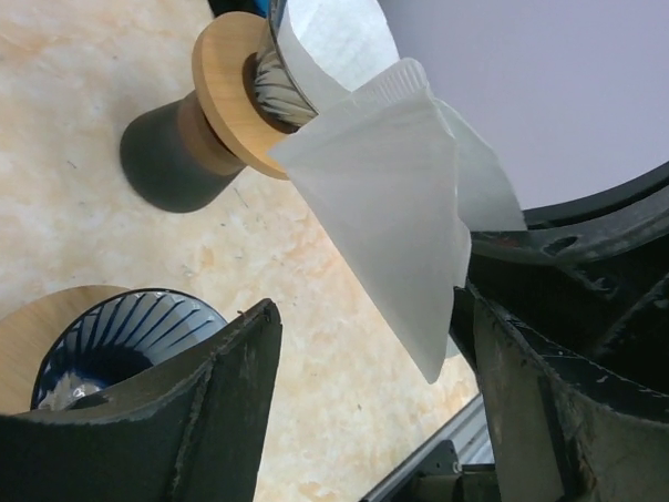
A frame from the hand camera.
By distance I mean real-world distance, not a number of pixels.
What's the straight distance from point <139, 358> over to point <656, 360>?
About 24.2 centimetres.

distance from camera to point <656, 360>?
About 10.1 centimetres.

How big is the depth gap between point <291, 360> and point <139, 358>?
About 21.6 centimetres.

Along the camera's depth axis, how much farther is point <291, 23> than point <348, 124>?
About 12.6 centimetres.

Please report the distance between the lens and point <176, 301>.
About 23.2 centimetres.

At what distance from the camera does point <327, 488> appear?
About 47.3 centimetres.

